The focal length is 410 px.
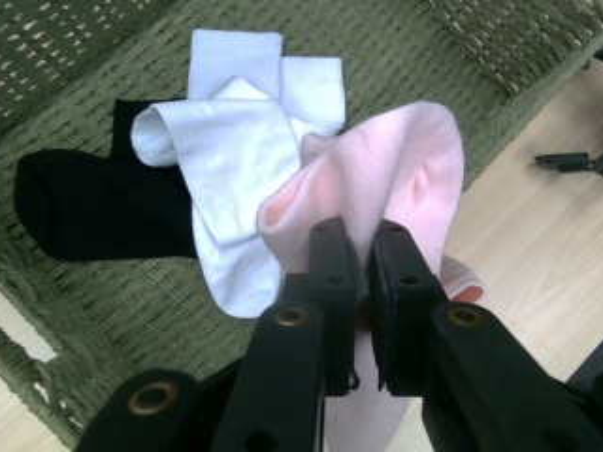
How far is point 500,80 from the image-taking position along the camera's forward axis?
34.0 cm

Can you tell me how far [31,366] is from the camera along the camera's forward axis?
0.201 metres

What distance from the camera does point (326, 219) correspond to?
0.391 feet

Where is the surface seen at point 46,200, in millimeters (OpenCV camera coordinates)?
(-176, -17, 287)

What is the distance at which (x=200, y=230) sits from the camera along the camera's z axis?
0.897ft

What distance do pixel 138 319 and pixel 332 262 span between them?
25.7 centimetres

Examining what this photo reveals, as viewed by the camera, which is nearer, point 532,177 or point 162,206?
point 162,206

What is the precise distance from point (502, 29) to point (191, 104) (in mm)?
237

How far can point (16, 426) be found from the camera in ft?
0.972

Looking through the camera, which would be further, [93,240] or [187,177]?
[93,240]

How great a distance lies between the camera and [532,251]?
346 millimetres

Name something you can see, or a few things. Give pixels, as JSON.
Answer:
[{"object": "soft pink sock", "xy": [389, 179]}]

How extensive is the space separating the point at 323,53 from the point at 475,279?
0.699ft

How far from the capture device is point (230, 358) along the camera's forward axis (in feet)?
1.012

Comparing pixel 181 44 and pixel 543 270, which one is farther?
pixel 543 270

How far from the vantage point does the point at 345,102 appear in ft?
1.093

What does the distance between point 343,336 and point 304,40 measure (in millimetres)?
307

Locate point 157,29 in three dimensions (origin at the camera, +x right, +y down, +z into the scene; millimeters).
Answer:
(-112, -153, 320)
